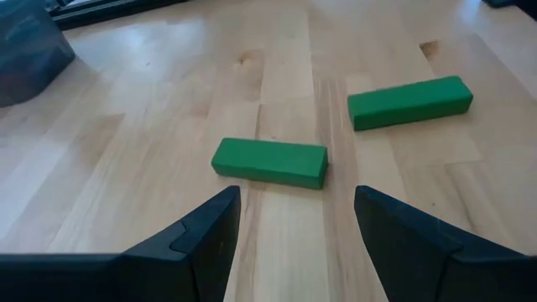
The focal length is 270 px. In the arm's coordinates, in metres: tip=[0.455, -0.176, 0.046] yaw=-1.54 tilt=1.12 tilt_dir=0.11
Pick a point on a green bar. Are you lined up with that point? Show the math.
Green bar: at (262, 160)
Spot straight below the gripper: (306, 252)
Offset right in the image ≈ -0.021 m
Offset up in the image ≈ 0.056 m
Image right, in the arm's axes = (cos(yaw), sin(yaw)) = (cos(-1.54), sin(-1.54)) = (0.031, -1.000)
Image up, in the arm's axes = (-sin(yaw), cos(yaw)) = (1.000, 0.031)
Move = offset right × image right + offset up × image up = -0.021 × (0.031, -1.000) + 0.056 × (1.000, 0.031) = (0.055, 0.023) m
Goal = tip + move = (0.455, -0.176) + (0.055, 0.023) = (0.510, -0.153) m
Distance to move = √(0.055² + 0.023²) = 0.060 m
Lined up (within 0.02 m)? 0.060 ≥ 0.02, so no
